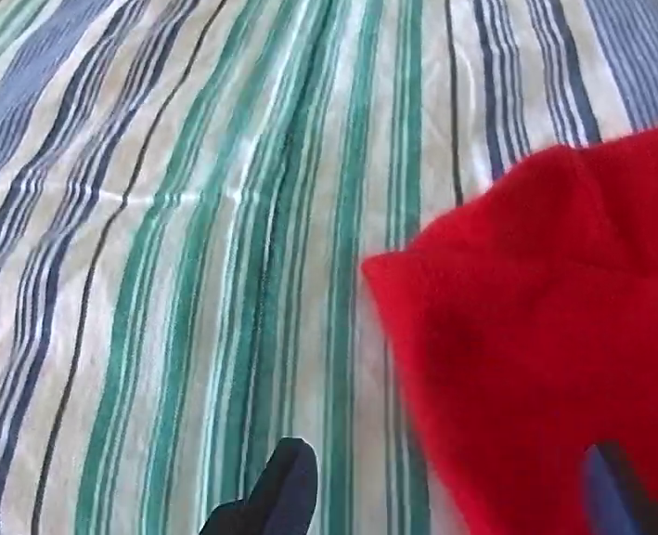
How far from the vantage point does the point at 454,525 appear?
127mm

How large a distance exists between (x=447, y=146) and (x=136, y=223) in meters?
0.11

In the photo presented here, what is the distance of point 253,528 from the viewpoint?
0.278 feet

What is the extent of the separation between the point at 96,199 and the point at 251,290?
0.252ft

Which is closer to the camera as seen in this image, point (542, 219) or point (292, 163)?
point (542, 219)

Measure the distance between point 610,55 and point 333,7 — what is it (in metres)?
0.13

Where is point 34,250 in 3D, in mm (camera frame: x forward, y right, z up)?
(188, -108, 7)

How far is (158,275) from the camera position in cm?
17.6

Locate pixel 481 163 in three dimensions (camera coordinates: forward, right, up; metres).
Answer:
(0.192, 0.052, 0.037)

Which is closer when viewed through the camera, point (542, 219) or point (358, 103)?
point (542, 219)

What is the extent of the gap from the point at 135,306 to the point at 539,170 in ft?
0.44

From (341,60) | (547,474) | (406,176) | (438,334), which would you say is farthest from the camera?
(341,60)

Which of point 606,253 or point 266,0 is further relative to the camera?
point 266,0

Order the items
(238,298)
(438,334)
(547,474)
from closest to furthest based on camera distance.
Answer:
(547,474) < (438,334) < (238,298)

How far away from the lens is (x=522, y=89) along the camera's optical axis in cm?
21.4

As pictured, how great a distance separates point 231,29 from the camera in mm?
257

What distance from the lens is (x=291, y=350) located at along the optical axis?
158 mm

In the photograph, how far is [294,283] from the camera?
17.0 cm

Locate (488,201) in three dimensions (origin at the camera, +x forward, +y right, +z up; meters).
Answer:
(0.167, 0.048, 0.020)

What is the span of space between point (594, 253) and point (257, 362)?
104mm

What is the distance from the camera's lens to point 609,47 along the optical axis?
0.23 metres

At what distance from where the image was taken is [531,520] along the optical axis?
12.0cm

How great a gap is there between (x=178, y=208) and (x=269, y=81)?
72mm
